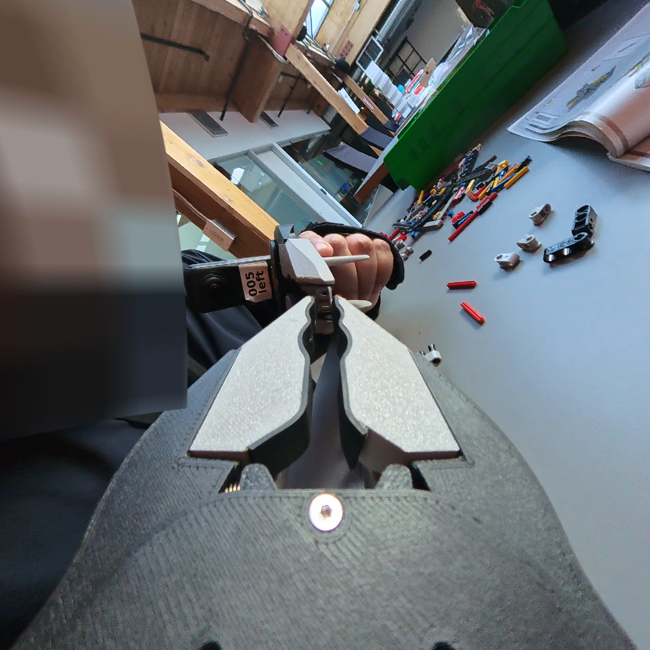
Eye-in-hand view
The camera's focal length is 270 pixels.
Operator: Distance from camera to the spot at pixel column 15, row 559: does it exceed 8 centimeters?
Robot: yes
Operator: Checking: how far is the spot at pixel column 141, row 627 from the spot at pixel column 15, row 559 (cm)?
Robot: 25.3
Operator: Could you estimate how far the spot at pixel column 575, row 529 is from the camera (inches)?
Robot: 3.7
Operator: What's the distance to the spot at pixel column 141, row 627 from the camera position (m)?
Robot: 0.038
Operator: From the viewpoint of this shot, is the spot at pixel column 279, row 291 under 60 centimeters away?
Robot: yes
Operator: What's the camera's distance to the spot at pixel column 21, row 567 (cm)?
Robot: 17.8
